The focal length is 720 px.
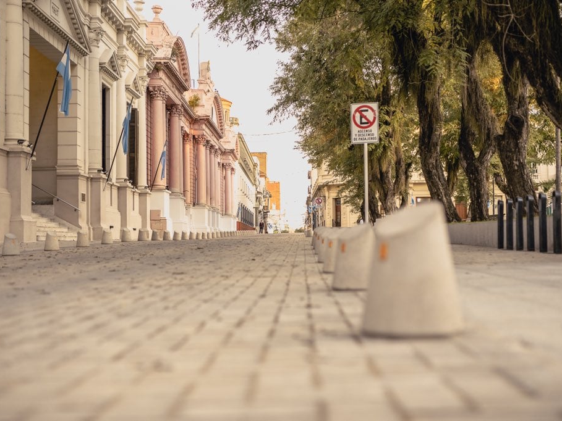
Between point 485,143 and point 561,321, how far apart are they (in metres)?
15.2

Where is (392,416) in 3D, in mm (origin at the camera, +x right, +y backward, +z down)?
(410, -2650, 761)

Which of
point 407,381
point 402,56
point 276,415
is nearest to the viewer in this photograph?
point 276,415

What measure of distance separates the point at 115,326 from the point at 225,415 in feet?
8.34

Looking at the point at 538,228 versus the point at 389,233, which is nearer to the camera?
the point at 389,233

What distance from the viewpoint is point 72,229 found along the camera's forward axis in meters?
27.1

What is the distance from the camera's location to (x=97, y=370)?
3.58m

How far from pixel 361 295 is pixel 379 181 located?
22523 mm

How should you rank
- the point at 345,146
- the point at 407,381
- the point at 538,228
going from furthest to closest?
the point at 345,146 > the point at 538,228 > the point at 407,381

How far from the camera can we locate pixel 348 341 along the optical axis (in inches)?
167

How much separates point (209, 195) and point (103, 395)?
65.0 meters

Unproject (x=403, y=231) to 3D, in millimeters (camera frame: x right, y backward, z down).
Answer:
(711, -4182, 120)

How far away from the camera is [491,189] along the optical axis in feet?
238

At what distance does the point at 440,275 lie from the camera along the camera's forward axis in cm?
412

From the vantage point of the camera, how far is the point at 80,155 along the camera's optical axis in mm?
28414

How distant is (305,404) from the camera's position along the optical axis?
2.86m

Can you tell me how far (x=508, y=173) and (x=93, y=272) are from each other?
10810 millimetres

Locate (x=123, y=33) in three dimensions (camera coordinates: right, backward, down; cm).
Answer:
(-783, -3577, -886)

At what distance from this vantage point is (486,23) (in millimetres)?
13763

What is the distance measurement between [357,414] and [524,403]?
680 mm

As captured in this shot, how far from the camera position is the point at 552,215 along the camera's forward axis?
14189mm

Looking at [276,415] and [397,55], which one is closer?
[276,415]
